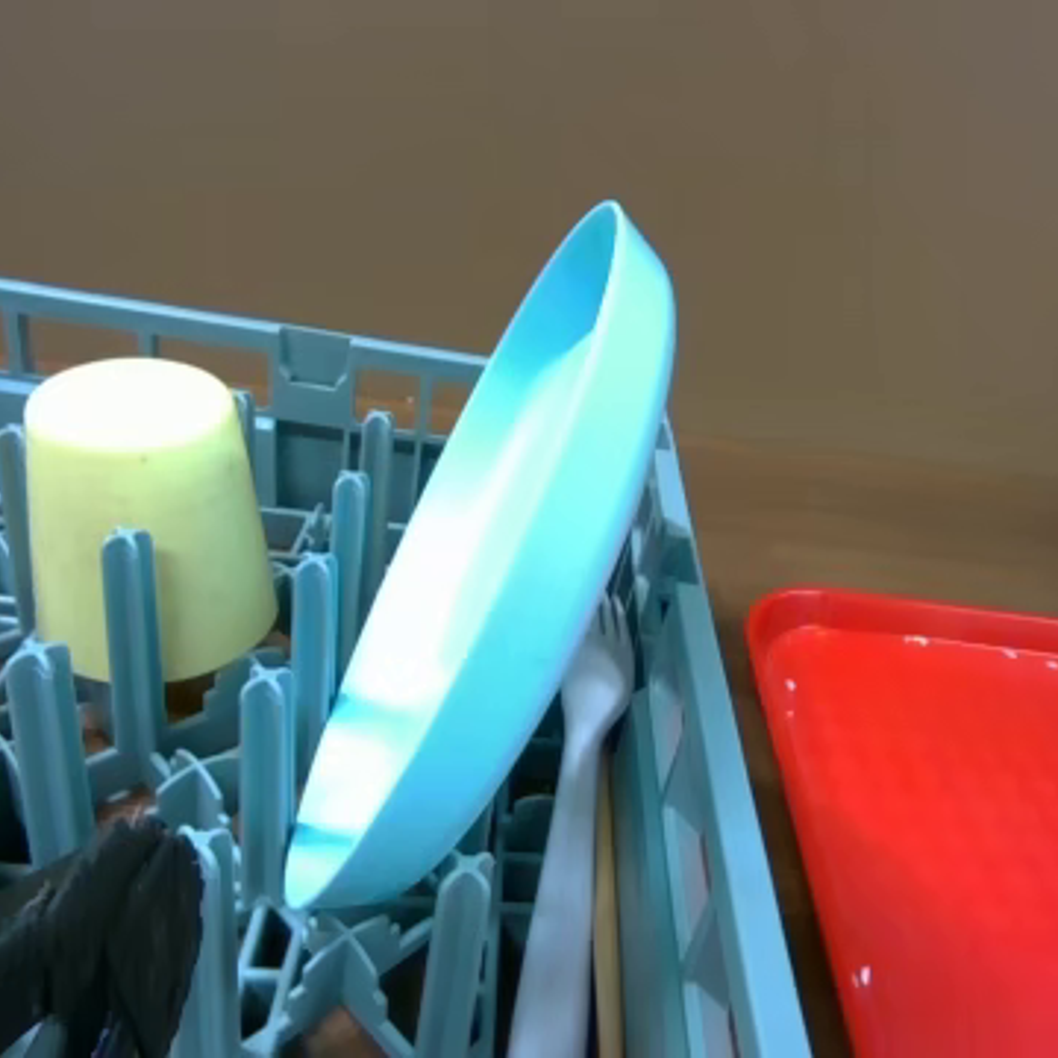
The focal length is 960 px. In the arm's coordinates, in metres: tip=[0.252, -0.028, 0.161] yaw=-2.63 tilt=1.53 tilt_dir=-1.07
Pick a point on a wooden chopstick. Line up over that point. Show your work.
Wooden chopstick: pixel (606, 956)
Going straight down, the gripper lands: below the picture
Error right in the picture ≈ 0.019 m
Error up in the picture ≈ 0.105 m
Picture right, in the arm's axes = (cos(yaw), sin(yaw)) = (cos(-2.63), sin(-2.63)) = (-0.872, -0.490)
Picture up, in the arm's axes = (-sin(yaw), cos(yaw)) = (0.490, -0.872)
Move = error right × picture right + error up × picture up = 0.019 × (-0.872, -0.490) + 0.105 × (0.490, -0.872) = (0.035, -0.101) m
New position = tip + move = (0.252, -0.028) + (0.035, -0.101) = (0.287, -0.129) m
Length of the move = √(0.035² + (-0.101)²) = 0.107 m
Already lined up (within 0.02 m)? 0.107 ≥ 0.02, so no
